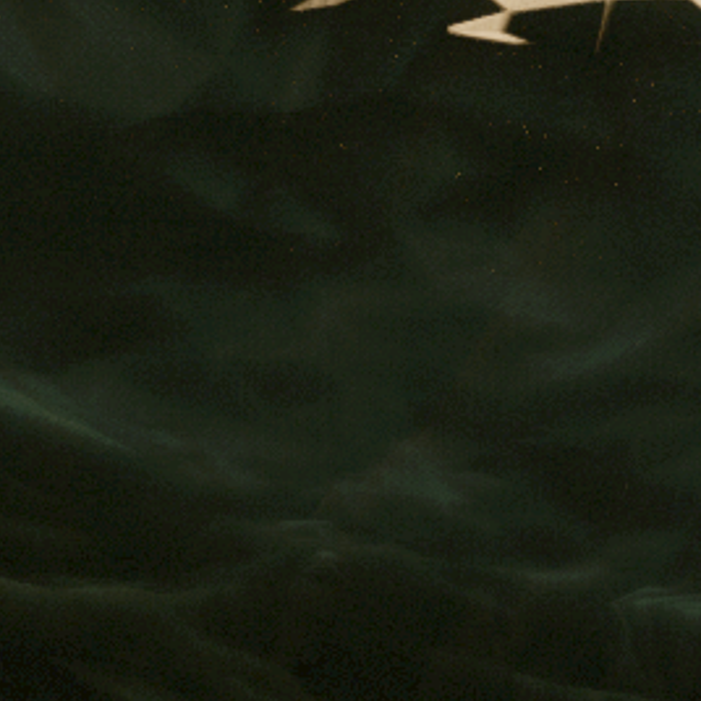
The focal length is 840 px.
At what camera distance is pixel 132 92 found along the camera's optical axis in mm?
4952

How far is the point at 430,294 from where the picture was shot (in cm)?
590

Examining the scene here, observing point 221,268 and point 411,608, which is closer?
point 221,268

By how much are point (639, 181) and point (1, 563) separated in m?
8.18

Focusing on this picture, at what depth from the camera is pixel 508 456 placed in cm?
751

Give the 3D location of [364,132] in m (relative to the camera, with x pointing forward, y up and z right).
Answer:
(4.76, 1.27, 0.08)

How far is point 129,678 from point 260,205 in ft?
36.3

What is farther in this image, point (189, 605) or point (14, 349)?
point (189, 605)

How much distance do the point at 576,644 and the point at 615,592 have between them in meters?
0.79

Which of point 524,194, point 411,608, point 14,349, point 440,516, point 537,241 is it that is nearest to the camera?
point 524,194

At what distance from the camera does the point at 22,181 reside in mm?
5062

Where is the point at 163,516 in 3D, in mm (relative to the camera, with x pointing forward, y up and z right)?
(9679, -1797, -2136)

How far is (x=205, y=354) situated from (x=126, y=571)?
4.43 m

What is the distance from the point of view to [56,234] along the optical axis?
517cm

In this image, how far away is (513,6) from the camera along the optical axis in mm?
4309

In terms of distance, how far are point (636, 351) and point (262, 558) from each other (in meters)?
6.24

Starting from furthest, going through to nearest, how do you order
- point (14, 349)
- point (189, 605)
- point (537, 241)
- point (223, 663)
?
point (223, 663), point (189, 605), point (14, 349), point (537, 241)

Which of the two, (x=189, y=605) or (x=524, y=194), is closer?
(x=524, y=194)

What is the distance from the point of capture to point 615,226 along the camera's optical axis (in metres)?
4.99

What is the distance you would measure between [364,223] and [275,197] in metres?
0.58

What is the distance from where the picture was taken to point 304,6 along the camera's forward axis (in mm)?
4255

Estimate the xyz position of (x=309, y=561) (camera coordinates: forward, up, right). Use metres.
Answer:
(11.69, -2.63, -0.61)

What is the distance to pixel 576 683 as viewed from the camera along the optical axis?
10.1m
